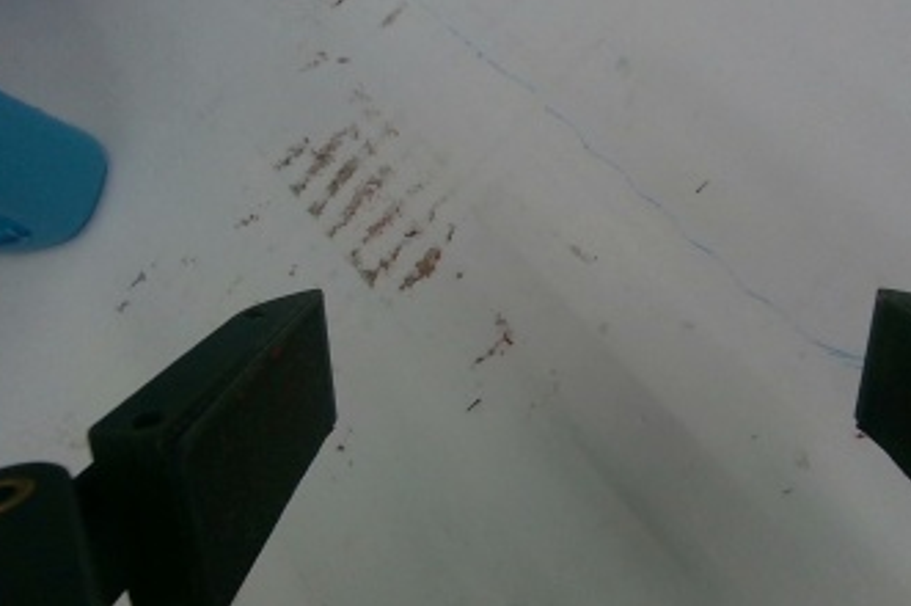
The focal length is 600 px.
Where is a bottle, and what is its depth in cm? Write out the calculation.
Location: (34, 163)
Endpoints: (33, 108), (33, 249)
Size in the image = 249 − 108 = 141 px
Real size ≈ 4.8 cm
Depth = focal length × real size / size in the image = 600 × 4.8 / 141 = 20.4 cm
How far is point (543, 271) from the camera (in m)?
0.171
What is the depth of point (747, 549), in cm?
14.1
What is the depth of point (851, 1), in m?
0.175
